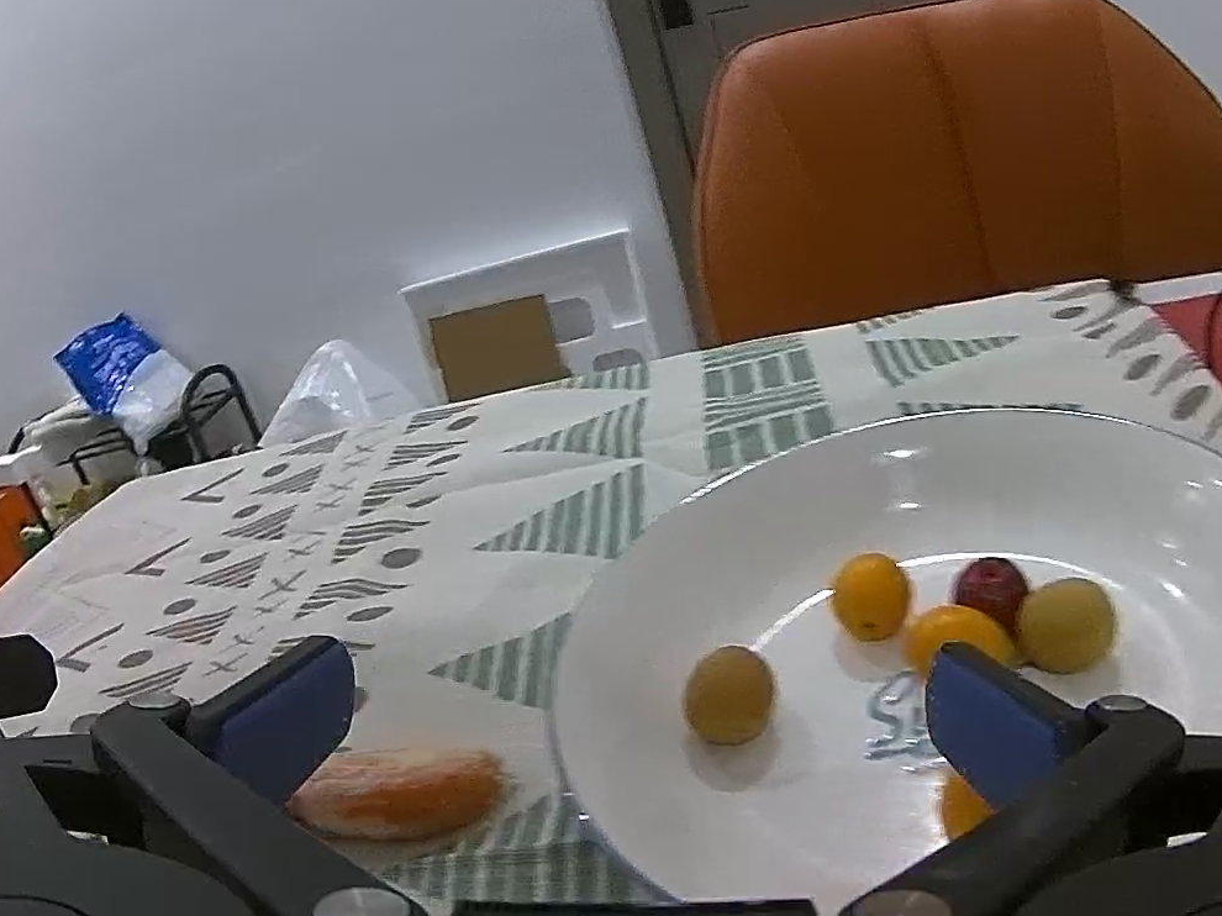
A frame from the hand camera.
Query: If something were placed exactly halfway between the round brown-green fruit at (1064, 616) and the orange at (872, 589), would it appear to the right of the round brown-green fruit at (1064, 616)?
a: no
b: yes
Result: a
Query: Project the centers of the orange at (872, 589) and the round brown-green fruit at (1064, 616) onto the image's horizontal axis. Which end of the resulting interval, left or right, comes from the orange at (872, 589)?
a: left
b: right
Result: a
